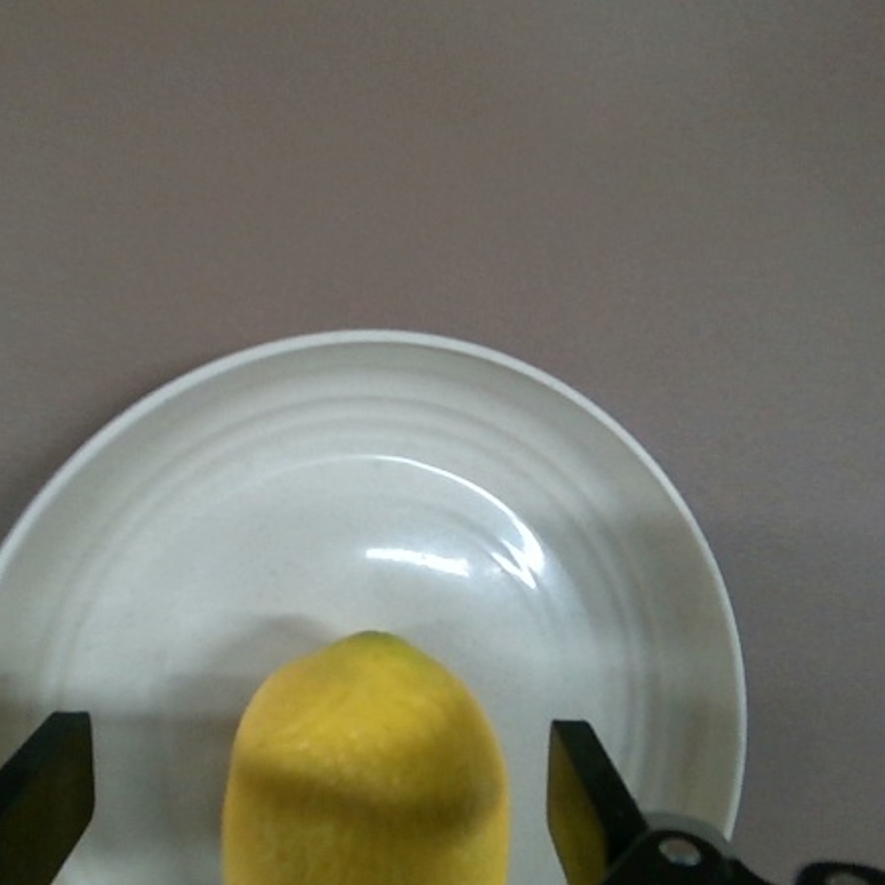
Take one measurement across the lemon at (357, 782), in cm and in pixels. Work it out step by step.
Actual size ≈ 5.8 cm
Edges: (227, 782), (507, 782)
Apparent size = 507 − 227 = 280 px
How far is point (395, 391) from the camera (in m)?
0.20
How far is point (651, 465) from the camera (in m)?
0.20
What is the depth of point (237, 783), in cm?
15.8
